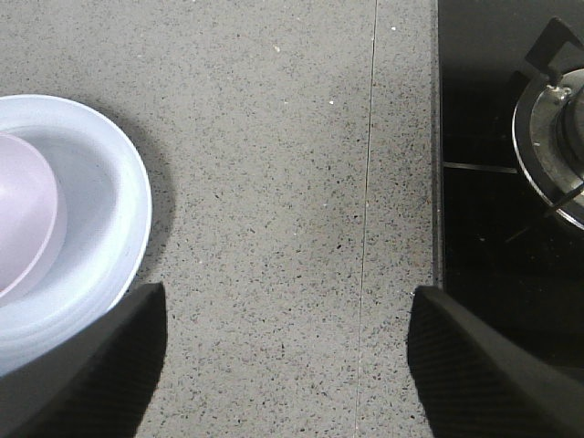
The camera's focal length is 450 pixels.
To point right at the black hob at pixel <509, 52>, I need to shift 21 cm right and 5 cm up.
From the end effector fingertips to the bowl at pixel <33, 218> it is 31 cm.
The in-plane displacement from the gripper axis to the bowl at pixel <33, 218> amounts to 20 cm left and 6 cm down.
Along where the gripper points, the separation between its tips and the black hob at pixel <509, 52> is 35 cm.
